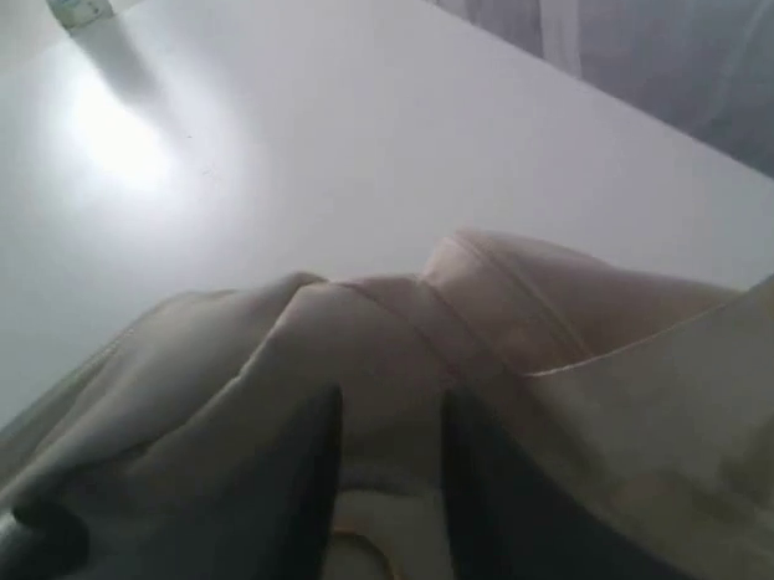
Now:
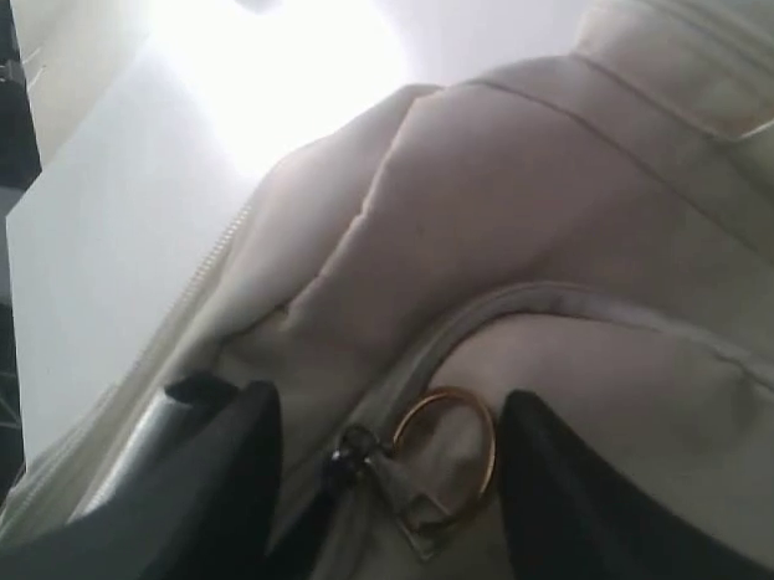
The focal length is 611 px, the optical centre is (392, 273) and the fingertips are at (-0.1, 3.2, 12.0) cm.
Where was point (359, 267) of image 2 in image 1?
[224, 422]
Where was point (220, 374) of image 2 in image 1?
[63, 502]
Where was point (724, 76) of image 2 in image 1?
[519, 325]
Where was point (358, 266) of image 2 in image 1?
[223, 421]
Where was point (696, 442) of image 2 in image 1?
out of view
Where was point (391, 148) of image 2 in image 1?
[275, 326]
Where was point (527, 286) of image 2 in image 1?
[366, 465]
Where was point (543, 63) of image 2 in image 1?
[401, 283]
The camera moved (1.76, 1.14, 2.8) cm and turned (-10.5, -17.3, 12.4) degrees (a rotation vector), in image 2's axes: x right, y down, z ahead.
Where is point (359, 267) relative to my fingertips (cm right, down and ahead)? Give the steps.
Match in image 1: (224, 422)
Lens distortion: small
Corrected for the turn = (224, 422) rotated by (10.5, 17.3, -12.4) degrees = (436, 316)
Disparity in x = 436 − 359 = 77 px
Pixels from centre = 436 − 392 = 44 px
Depth = (focal length × move right − pixels from centre × move ahead) / disparity = (611 × 1.76 − 44 × 2.8) / 77 = (1075.36 − 123.2) / 77 = 952.16 / 77 = 12.4 cm
Right of the camera = (x − centre x) × depth / focal length = (359 − 392) × 12.4 / 611 = -0.7 cm
Down from the camera = (y − centre y) × depth / focal length = (267 − 273) × 12.4 / 611 = -0.1 cm
Offset = (right, down, depth) − fingertips = (-0.7, -0.1, 12.4) − (-0.1, 3.2, 12.0) = (-0.6, -3.3, 0.4) cm
Between the fingers? no
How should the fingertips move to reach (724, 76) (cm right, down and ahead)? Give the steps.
Match in image 1: (519, 325)
Lens distortion: small
Corrected for the turn = (519, 325) rotated by (10.5, 17.3, -12.4) degrees = (728, 158)
Disparity in y = 158 − 76 = 82 px
Pixels from centre = 158 − 273 = -115 px
Depth = (focal length × move down − pixels from centre × move ahead) / disparity = (611 × 1.14 − (-115) × 2.8) / 82 = (696.54 − (-322)) / 82 = 1018.54 / 82 = 12.4 cm
Right of the camera = (x − centre x) × depth / focal length = (724 − 392) × 12.4 / 611 = 6.7 cm
Down from the camera = (y − centre y) × depth / focal length = (76 − 273) × 12.4 / 611 = -4.0 cm
Offset = (right, down, depth) − fingertips = (6.7, -4.0, 12.4) − (-0.1, 3.2, 12.0) = (6.8, -7.2, 0.4) cm
Between the fingers? no
